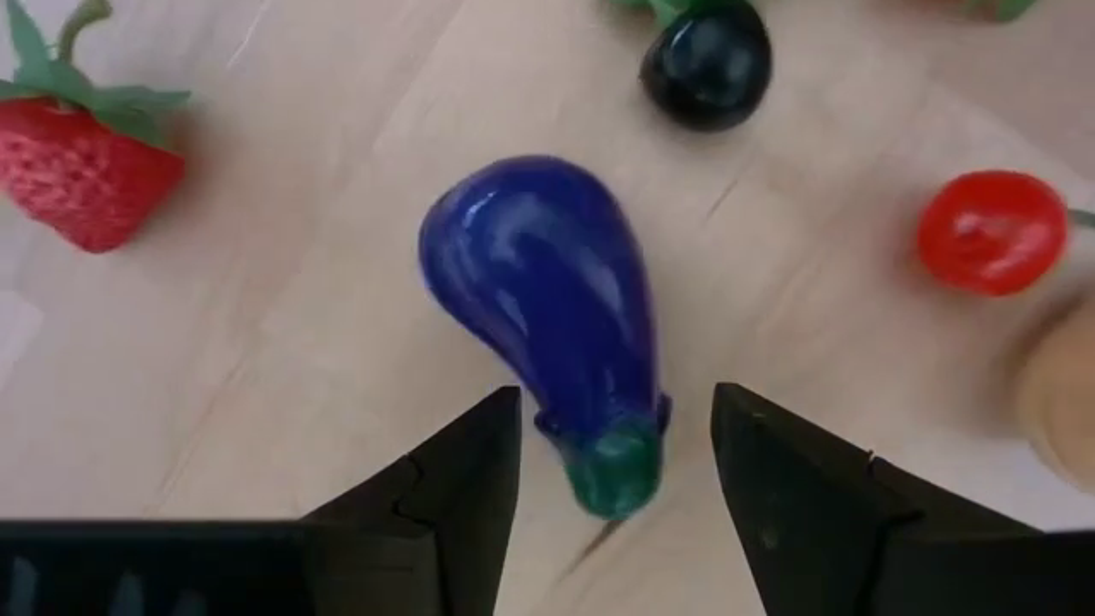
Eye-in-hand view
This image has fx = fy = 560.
Q: The red tomato at [989, 231] is fixed in place; which horizontal direction should the purple eggplant be shifted to reach it?
A: right
Q: left or right: which way does the red tomato at [989, 231] go to reach the strawberry at [77, 146]?
A: left
Q: Please state how far the strawberry at [77, 146] has to travel left/right, up/down and forward/back, in directions relative to the camera, to get to the dark berry at [705, 62]. [inches]
A: 4.7 inches right, 0.6 inches up, 0.0 inches forward
Q: From this view, does the purple eggplant appear narrower than 2 inches? Write 1 for yes and 0 for no.
A: 1
